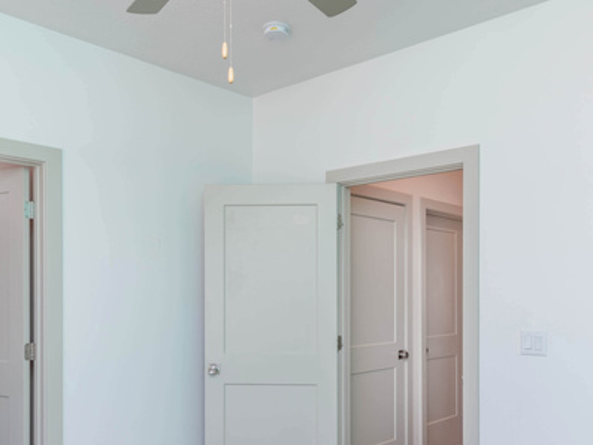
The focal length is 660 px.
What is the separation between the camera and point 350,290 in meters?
4.15

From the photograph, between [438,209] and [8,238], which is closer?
[8,238]

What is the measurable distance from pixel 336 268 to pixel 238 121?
1224 millimetres

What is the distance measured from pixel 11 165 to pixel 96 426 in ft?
4.85

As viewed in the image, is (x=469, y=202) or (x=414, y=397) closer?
(x=469, y=202)

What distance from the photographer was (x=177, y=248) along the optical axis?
3934 mm

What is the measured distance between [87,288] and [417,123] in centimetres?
196

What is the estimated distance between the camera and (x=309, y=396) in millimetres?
3813

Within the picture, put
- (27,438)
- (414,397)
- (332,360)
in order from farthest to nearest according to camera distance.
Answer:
(414,397) → (332,360) → (27,438)

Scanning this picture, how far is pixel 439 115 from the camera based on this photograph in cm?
349

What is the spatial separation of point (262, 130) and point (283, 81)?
0.40 meters

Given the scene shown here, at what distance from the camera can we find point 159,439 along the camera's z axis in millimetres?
3689

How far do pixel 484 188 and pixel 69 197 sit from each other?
2.10m

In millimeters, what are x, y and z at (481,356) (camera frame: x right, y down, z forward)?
(909, 671, 3158)

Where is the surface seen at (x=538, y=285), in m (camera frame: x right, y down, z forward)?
(1.11, 0.31, 3.00)

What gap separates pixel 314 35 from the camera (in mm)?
3480

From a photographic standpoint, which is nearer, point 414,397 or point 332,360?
point 332,360

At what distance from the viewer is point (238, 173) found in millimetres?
4380

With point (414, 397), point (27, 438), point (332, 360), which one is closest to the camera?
point (27, 438)

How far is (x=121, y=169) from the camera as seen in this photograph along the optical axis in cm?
370

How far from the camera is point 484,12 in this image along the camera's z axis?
3249mm

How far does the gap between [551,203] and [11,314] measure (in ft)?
8.87

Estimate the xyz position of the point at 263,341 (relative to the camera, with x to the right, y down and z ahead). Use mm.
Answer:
(-197, 728, 3856)
